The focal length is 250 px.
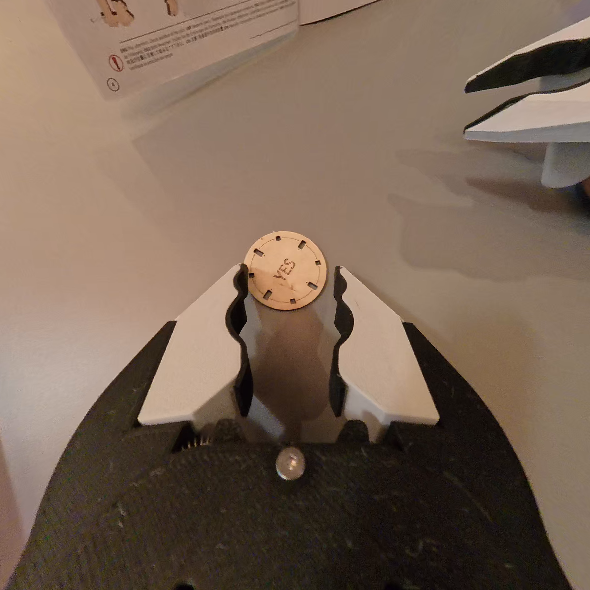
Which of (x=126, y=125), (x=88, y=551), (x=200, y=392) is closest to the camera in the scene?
(x=88, y=551)

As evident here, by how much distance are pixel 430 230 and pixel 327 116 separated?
0.121 m

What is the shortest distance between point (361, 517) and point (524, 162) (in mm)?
275

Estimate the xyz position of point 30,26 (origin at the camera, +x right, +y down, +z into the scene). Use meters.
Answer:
(-0.206, -0.209, 0.193)

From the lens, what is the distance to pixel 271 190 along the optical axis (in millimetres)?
174

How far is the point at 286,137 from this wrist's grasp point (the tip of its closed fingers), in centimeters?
11.0

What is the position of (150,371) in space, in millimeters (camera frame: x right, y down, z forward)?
(-43, 23, 73)

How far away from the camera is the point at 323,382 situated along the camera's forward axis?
0.145 m

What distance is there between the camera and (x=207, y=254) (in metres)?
0.159

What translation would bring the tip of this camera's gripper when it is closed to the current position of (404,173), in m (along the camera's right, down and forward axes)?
(0.083, -0.078, 0.035)

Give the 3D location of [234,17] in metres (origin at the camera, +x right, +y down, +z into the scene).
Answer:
(-0.044, -0.202, 0.180)

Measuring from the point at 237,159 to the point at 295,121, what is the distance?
57 millimetres

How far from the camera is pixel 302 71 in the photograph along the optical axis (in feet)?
0.673

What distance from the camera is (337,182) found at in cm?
18.1

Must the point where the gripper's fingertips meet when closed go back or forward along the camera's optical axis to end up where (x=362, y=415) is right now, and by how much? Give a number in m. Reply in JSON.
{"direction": "back", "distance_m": 0.084}

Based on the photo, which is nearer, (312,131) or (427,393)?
(427,393)

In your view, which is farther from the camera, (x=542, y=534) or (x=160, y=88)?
(x=160, y=88)

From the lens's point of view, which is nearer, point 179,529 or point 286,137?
point 179,529

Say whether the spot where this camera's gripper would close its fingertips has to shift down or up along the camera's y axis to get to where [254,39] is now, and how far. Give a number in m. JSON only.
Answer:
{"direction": "up", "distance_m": 0.188}

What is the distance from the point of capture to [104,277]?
0.490ft

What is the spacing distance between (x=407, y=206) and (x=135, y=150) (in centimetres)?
19.7

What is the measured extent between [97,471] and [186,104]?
0.229m

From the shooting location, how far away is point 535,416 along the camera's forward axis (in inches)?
5.87

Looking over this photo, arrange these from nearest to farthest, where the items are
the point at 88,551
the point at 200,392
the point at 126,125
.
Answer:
the point at 88,551 < the point at 200,392 < the point at 126,125

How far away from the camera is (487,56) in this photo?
228 millimetres

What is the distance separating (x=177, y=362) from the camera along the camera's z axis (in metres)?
0.077

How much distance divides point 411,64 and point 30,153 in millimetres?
304
